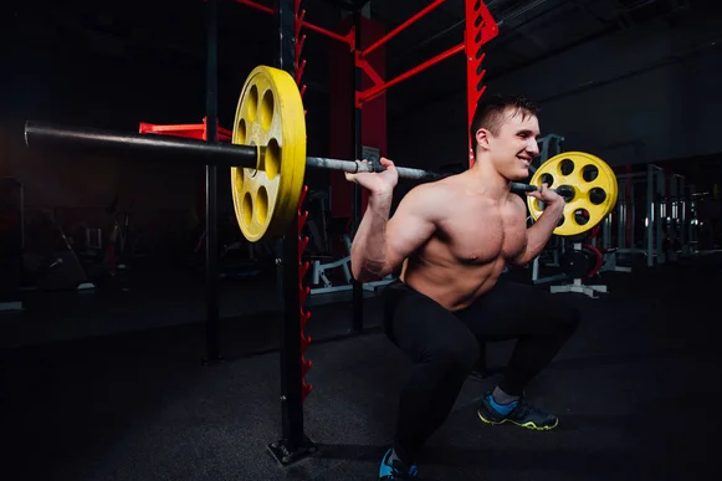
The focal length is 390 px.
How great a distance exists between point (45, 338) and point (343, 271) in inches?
102

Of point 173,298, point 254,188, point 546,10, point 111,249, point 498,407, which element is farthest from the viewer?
point 546,10

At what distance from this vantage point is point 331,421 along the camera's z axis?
4.09 ft

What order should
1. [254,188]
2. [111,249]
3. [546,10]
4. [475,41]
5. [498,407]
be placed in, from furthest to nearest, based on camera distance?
[546,10] > [111,249] > [475,41] > [498,407] > [254,188]

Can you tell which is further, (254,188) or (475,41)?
(475,41)

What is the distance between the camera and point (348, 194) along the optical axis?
195 inches

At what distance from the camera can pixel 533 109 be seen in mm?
1117

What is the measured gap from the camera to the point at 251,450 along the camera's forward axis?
1.09 metres

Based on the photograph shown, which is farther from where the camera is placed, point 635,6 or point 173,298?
point 635,6

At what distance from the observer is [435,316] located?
3.10ft

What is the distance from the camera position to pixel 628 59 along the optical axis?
6.00 metres

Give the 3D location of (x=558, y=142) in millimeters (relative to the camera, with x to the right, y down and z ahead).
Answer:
(1945, -965, 3848)

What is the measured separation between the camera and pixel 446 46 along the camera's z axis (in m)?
6.87

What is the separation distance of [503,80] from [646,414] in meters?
7.76

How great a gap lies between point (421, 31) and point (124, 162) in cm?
631

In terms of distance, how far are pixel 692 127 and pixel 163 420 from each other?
7.11 meters

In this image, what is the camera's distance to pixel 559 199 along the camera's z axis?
1345 mm

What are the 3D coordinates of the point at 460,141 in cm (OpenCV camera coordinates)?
(222, -222, 873)

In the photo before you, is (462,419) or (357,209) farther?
(357,209)

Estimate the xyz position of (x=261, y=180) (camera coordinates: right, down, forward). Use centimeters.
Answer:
(-21, -13, 84)

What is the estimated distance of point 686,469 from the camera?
954 millimetres

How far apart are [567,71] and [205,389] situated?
756 cm

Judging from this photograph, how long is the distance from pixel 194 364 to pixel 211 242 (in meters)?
0.56
